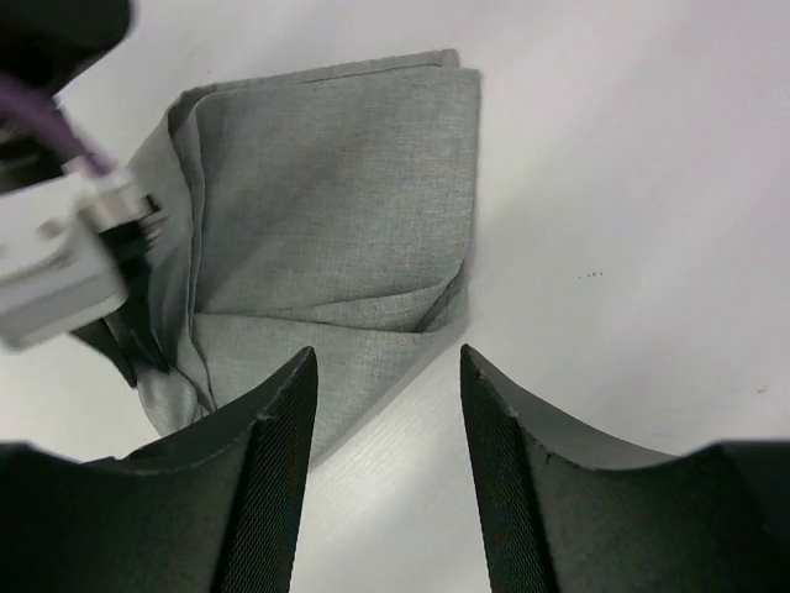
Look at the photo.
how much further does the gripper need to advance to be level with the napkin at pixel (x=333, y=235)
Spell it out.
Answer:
One hundred fifty-one millimetres.
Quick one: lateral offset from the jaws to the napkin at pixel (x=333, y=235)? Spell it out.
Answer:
Left thirty-five millimetres.
